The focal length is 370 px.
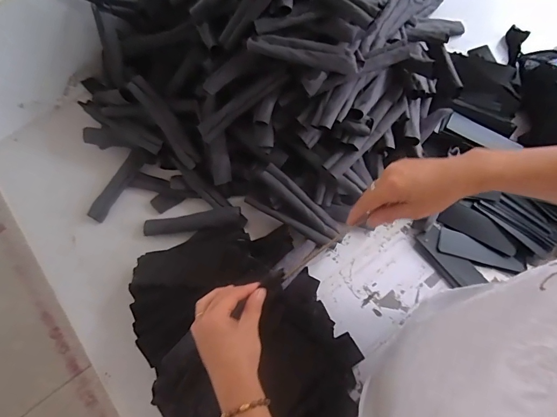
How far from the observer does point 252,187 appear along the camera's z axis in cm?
68.3

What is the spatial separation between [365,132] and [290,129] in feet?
0.434

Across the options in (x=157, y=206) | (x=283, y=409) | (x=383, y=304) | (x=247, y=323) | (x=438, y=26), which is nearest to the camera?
(x=247, y=323)

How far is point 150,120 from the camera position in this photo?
0.690m

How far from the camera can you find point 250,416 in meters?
0.364

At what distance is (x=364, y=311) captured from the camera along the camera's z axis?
65.4cm

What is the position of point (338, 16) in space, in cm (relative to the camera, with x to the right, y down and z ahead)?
(9.2, -29.1, 55.5)

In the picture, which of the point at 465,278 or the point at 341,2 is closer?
the point at 341,2

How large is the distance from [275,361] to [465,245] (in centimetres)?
42.0

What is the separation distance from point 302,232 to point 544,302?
1.472 feet

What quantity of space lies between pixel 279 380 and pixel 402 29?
0.709 meters

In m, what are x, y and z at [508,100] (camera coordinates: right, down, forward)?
(0.479, -0.224, 0.763)

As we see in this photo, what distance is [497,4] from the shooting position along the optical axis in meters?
1.037

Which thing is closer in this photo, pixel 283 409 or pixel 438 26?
pixel 283 409

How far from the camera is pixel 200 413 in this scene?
0.523m

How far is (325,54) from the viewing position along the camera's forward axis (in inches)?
21.99

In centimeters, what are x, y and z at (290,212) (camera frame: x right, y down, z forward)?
(2.2, 0.7, 66.8)

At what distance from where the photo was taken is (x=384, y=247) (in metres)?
0.692

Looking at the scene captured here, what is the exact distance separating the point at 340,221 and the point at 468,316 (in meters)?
0.398

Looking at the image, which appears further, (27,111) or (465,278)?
(27,111)

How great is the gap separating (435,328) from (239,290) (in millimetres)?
226

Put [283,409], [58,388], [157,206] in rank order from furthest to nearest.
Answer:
[58,388], [157,206], [283,409]

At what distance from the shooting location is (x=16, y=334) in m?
1.345
